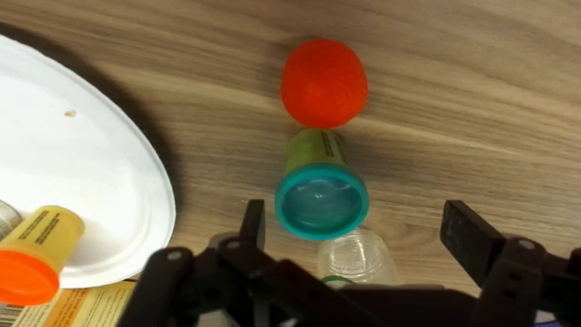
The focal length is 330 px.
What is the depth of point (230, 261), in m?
0.106
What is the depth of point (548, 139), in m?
0.217
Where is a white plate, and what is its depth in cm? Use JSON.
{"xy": [81, 165], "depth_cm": 22.6}
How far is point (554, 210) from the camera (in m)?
0.254
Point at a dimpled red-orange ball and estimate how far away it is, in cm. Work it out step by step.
Location: (323, 90)
Edge pixels: (324, 39), (324, 128)
Size in the image = 128 - 39 = 89 px
Actual size: about 4.2 cm
Depth = focal length * actual size / size in the image = 330 * 4.2 / 89 = 15.6 cm
